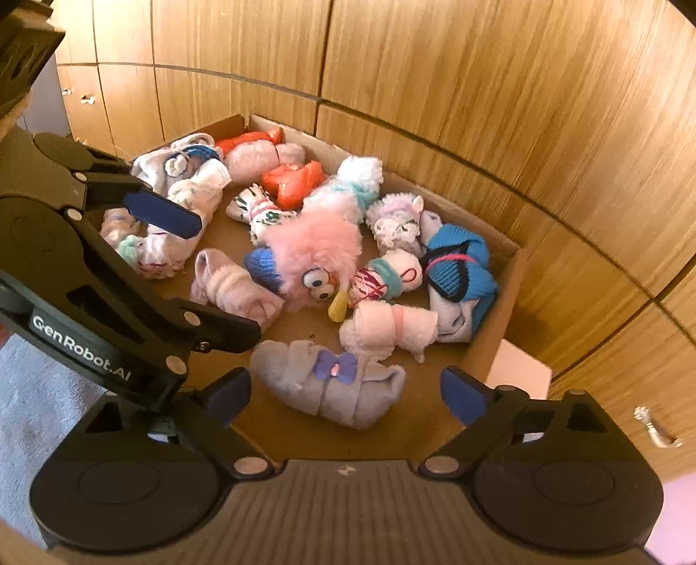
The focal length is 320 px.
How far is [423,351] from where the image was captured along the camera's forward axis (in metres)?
0.19

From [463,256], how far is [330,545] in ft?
0.60

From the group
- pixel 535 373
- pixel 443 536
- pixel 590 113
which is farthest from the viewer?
pixel 535 373

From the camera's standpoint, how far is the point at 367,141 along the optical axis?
0.25 meters

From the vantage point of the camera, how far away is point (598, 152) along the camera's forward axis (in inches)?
5.94

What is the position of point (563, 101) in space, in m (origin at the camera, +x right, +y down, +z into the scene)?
(0.134, -0.125, 0.145)

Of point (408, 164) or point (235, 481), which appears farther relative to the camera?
point (408, 164)

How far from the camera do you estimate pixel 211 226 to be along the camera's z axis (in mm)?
224

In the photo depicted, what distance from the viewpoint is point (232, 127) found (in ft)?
0.91

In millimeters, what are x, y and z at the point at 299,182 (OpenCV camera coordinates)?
(-40, -88, 235)

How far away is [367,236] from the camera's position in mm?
236

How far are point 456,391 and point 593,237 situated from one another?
0.604 ft

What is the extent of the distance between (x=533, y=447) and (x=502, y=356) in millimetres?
170

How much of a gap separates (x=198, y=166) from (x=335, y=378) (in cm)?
19.3

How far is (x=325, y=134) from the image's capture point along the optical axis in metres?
0.27

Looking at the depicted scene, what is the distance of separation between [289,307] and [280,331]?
16 millimetres

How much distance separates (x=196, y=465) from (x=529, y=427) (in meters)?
0.08

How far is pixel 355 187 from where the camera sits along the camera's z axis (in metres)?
0.23

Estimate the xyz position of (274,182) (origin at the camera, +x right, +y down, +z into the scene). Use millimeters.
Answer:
(-62, -92, 240)

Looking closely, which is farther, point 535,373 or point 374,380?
point 535,373

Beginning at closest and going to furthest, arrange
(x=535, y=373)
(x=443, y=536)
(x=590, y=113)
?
(x=443, y=536), (x=590, y=113), (x=535, y=373)

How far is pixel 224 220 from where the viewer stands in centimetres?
23.0

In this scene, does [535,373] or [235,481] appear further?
[535,373]
